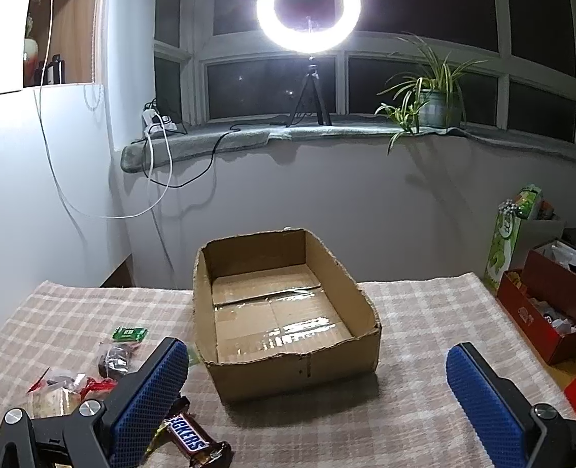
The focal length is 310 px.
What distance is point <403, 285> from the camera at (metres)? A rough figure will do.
0.43 metres from the camera.

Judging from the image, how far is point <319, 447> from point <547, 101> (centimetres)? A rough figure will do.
Around 203 centimetres.

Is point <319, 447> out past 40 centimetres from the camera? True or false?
False.

